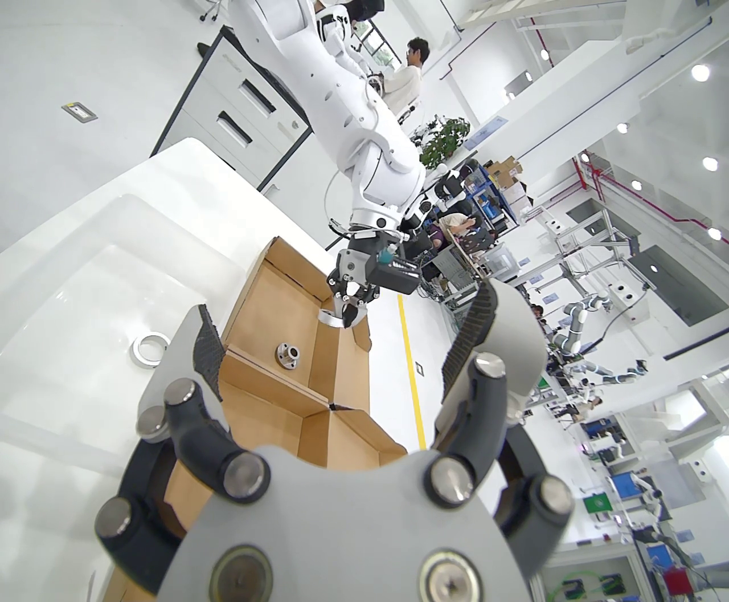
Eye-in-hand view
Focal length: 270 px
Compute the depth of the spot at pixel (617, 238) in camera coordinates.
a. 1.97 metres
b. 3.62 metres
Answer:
b.
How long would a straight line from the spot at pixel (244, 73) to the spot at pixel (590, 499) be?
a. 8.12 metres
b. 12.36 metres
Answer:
a.
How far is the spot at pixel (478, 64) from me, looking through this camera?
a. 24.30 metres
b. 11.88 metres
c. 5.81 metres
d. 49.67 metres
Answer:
c.
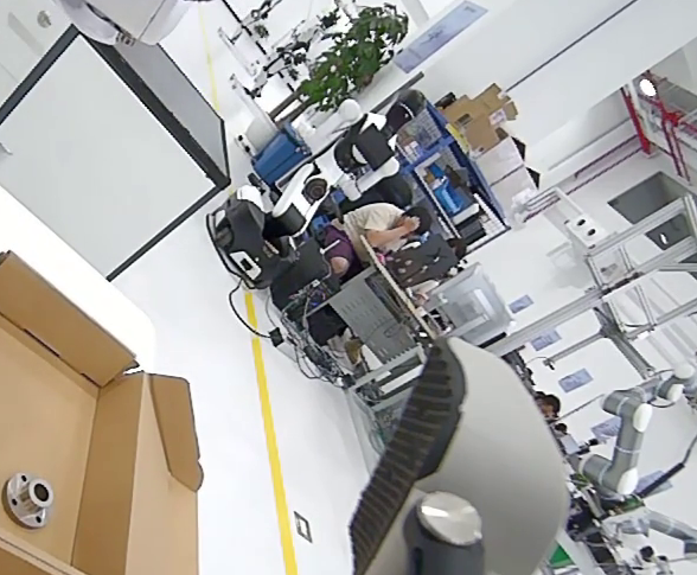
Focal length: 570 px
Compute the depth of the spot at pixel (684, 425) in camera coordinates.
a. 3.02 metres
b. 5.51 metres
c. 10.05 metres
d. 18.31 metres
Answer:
b.
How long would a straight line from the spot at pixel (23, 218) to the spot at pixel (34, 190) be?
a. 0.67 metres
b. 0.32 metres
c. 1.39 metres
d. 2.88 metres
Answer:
b.
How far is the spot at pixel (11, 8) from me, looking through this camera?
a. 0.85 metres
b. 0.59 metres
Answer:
a.
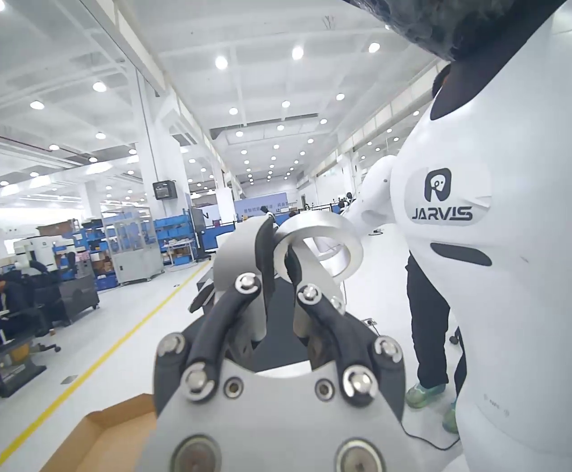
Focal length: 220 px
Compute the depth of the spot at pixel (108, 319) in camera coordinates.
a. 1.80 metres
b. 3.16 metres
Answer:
b.
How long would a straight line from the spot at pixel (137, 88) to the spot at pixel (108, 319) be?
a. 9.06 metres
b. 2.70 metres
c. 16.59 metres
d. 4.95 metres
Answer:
d.
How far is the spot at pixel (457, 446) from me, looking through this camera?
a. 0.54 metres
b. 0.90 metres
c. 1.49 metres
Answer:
b.
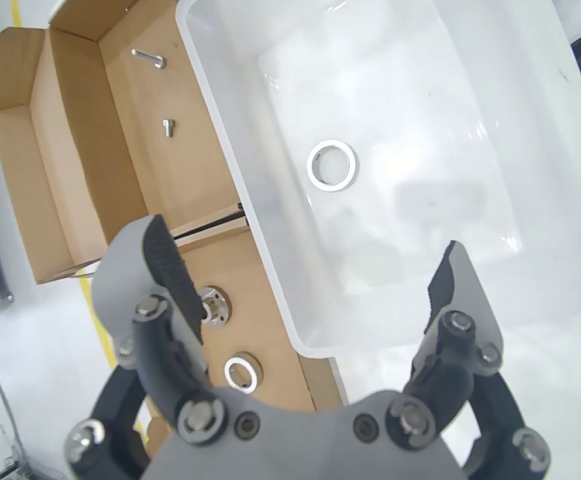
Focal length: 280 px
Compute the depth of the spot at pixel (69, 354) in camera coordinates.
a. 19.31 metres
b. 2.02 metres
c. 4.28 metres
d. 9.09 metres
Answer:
b.
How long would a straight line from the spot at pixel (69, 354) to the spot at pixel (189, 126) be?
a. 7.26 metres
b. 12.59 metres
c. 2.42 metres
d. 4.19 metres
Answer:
c.
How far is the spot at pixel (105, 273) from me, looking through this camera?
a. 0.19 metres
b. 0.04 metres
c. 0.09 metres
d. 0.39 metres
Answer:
c.
